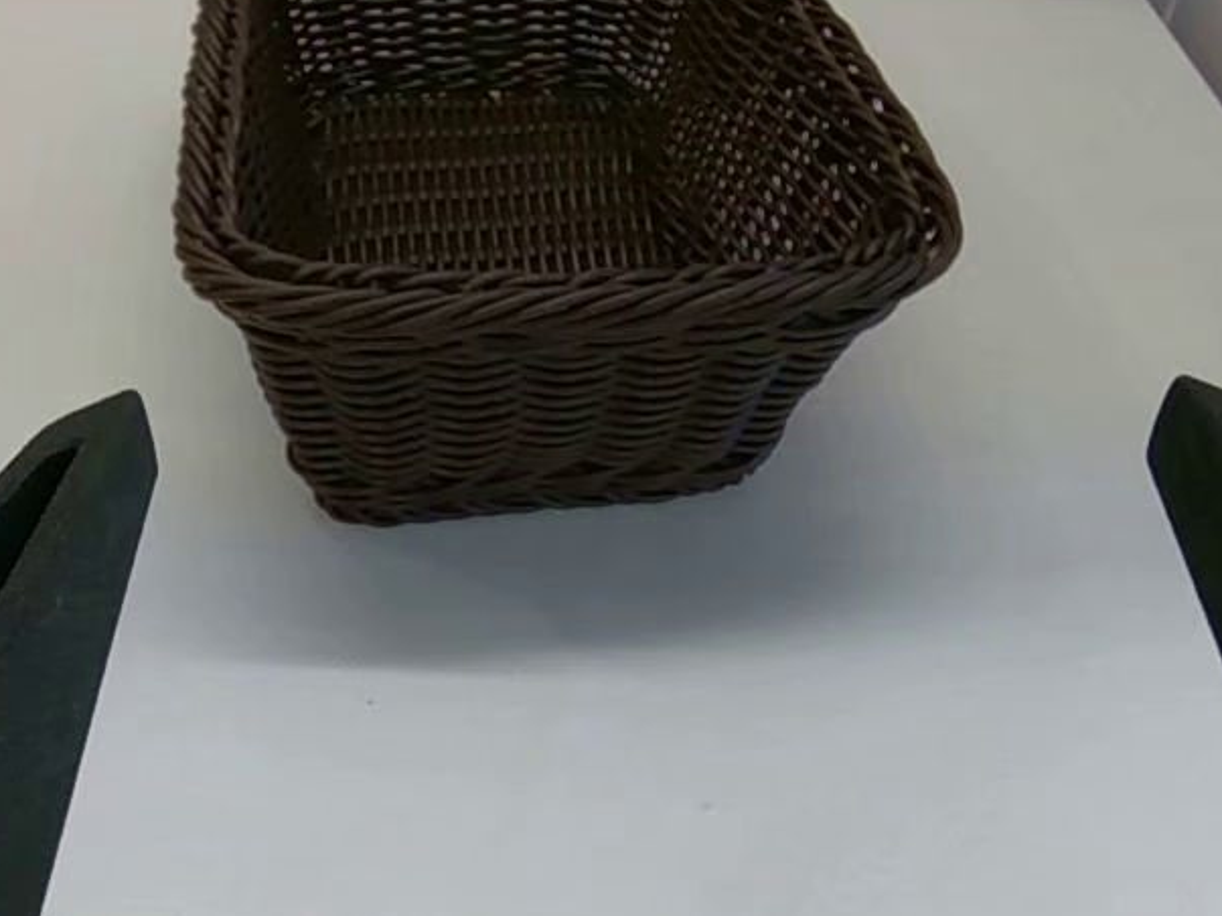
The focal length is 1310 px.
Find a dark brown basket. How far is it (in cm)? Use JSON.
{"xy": [568, 193], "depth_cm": 50.5}
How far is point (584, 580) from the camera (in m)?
0.36
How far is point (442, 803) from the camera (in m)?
0.31
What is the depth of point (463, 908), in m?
0.29
